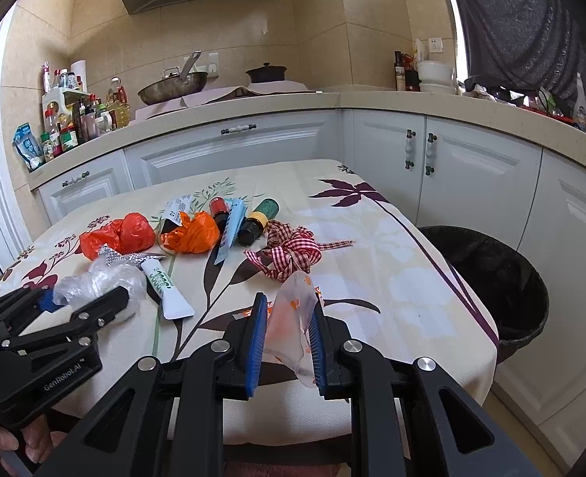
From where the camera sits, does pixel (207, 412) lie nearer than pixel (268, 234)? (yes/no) yes
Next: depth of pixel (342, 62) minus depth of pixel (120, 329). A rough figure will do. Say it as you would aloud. seventy-one centimetres
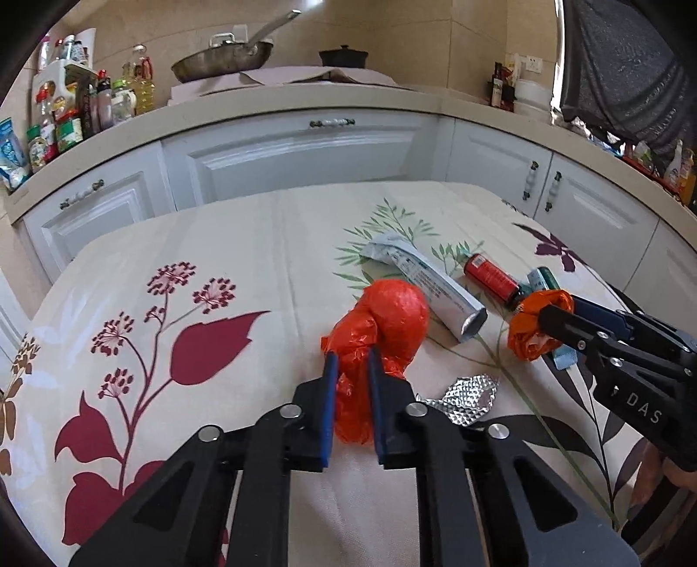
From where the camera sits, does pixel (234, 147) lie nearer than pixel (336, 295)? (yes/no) no
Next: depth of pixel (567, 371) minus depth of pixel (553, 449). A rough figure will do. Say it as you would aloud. four centimetres
